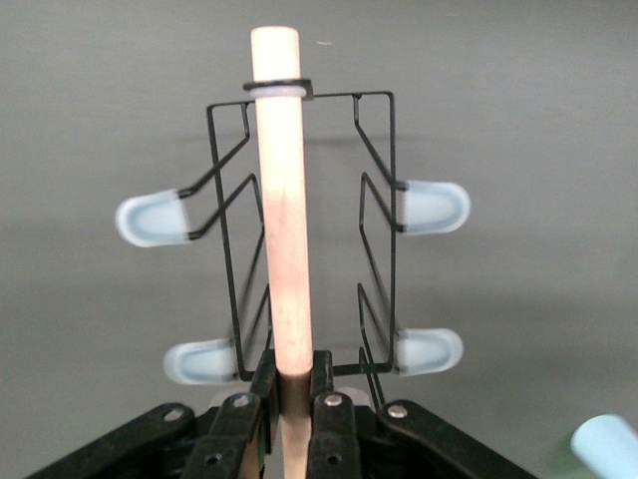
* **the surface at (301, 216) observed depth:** 13 cm
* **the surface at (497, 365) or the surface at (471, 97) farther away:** The surface at (497, 365)
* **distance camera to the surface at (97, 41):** 36 cm
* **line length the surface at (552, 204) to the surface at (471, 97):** 16 cm
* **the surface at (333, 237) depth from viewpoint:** 43 cm
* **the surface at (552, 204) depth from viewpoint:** 44 cm
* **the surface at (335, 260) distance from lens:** 44 cm
